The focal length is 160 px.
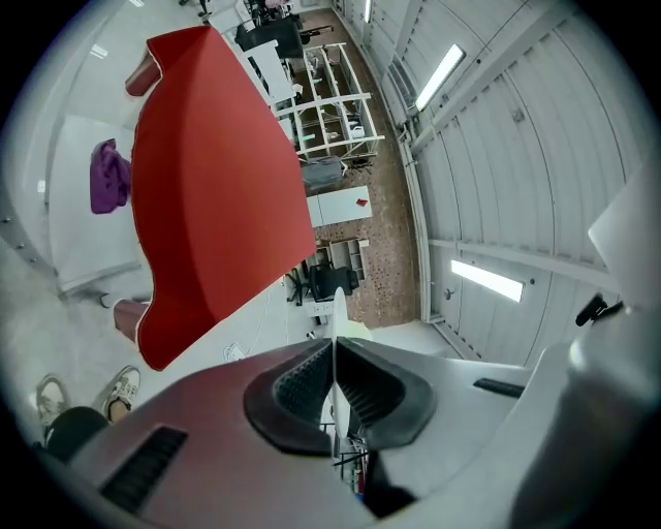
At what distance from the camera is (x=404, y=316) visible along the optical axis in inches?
132.89

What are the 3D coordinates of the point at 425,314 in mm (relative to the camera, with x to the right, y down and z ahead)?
(2085, 1134, 2971)

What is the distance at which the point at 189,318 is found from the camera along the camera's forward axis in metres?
0.142

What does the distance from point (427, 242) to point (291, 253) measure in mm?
2911

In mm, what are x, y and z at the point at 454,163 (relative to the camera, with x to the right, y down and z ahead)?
(1893, -1485, 1722)

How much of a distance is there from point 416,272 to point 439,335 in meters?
1.454

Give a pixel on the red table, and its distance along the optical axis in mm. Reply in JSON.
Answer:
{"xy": [212, 208], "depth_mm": 170}

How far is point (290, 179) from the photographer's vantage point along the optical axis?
1.918 ft

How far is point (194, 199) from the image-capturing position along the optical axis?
14.1 centimetres

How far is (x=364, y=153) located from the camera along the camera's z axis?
2710 millimetres

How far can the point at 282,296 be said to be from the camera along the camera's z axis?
6.569 feet

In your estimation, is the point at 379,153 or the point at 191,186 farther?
the point at 379,153

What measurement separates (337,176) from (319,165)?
349 millimetres

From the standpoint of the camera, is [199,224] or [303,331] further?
[303,331]

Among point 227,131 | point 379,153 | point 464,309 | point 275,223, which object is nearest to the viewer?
point 227,131

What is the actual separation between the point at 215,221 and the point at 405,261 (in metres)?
3.477

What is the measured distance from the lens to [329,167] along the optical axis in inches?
93.76

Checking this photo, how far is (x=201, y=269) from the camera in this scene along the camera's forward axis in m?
0.146
